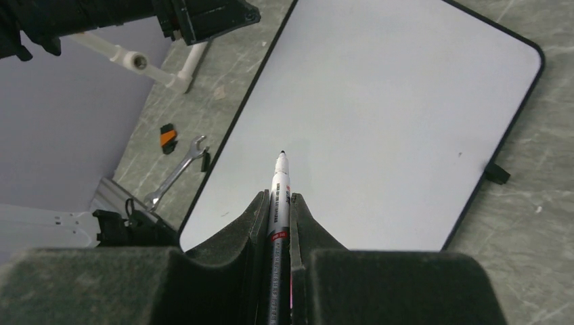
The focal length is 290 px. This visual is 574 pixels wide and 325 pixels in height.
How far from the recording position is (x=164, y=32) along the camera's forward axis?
0.931ft

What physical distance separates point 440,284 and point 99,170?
3.038 feet

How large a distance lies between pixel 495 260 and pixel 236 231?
379mm

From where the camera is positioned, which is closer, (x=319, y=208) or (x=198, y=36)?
(x=198, y=36)

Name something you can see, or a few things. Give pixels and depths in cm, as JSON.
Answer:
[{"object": "marker", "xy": [281, 175], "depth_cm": 15.5}]

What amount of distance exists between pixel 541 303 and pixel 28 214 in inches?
26.59

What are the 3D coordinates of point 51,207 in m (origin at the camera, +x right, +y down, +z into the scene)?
(-0.602, 0.116, 0.724)

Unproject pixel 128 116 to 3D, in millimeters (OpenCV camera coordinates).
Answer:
(-446, -121, 797)

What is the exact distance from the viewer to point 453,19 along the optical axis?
34.0cm

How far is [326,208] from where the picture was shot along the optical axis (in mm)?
345

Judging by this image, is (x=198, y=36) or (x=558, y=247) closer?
(x=198, y=36)

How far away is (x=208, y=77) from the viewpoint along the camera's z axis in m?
0.68

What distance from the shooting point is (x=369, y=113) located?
34.3 centimetres

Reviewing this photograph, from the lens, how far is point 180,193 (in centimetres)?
63.9

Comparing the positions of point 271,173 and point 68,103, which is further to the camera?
point 68,103

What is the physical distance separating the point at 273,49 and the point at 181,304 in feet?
1.14

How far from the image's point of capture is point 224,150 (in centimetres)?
35.2

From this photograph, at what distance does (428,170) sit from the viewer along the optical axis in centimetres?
34.6
